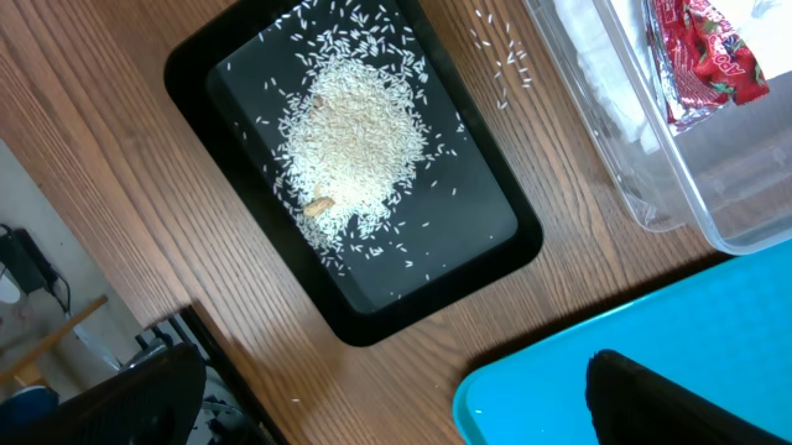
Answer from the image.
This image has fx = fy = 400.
Query: Looking at the image, is the black tray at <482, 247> situated on the gripper's left or right?
Result: right
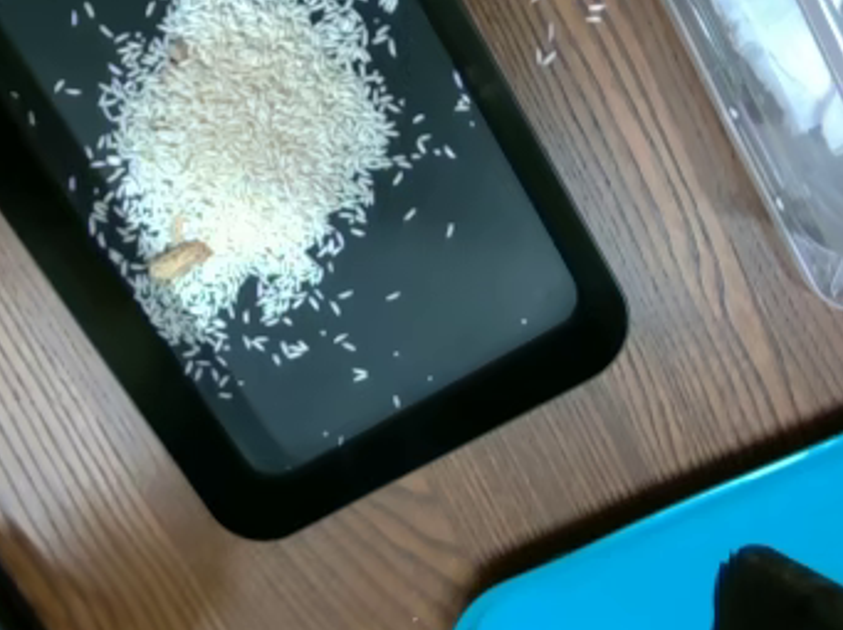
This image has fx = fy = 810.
Query: Looking at the image, is the teal tray at <629, 613> situated on the gripper's left or right?
Result: right
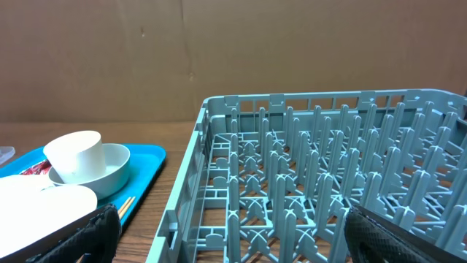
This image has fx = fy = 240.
Query: Looking at the image, is the cup at <73, 153> situated on the gripper's left or right?
Result: left
